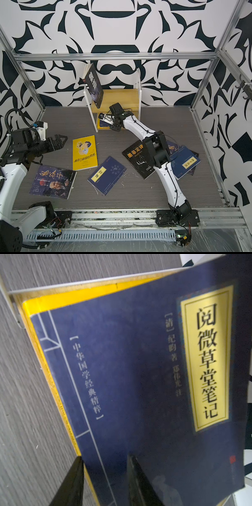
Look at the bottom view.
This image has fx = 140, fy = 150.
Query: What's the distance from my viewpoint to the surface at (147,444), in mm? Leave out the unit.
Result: 98
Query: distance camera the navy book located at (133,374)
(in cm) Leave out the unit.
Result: 9.1
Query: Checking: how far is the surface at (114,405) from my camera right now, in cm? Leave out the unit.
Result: 8.7
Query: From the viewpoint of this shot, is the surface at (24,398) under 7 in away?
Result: Yes
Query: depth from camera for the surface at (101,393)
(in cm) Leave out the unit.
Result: 8.3
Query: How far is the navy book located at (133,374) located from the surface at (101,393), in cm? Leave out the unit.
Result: 2.4
